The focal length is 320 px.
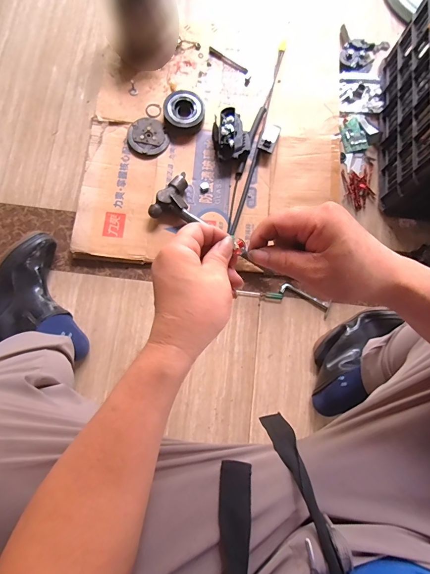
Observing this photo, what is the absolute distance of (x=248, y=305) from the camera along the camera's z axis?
2.496 ft

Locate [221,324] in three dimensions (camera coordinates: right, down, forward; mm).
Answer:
(5, 31, 257)

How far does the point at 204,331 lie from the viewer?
0.247m

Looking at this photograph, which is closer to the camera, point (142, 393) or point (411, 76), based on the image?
point (142, 393)

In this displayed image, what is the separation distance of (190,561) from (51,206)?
2.574 ft

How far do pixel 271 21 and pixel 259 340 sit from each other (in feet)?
2.908

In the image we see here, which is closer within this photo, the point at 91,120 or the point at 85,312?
the point at 85,312

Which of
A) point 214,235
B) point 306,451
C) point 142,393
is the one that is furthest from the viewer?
point 306,451

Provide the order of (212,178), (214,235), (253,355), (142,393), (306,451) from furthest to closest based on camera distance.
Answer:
(212,178) → (253,355) → (306,451) → (214,235) → (142,393)

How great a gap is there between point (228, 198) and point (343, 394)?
0.516 m

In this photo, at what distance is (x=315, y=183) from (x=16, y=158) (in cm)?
77.1

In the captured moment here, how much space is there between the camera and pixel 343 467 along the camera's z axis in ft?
1.122

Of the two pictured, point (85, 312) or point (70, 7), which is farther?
point (70, 7)

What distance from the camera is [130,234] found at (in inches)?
30.25

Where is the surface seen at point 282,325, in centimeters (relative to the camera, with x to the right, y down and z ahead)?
(15.9, 9.1, 74.9)

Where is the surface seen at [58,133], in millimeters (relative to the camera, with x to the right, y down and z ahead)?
(-414, -405, 842)

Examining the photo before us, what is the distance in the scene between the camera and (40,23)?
2.992 ft

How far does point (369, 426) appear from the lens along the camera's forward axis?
348mm

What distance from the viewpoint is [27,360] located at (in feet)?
1.323

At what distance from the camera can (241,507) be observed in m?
0.315

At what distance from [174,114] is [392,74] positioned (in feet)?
1.967

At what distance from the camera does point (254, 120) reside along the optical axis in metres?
0.820

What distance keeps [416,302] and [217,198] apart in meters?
0.611
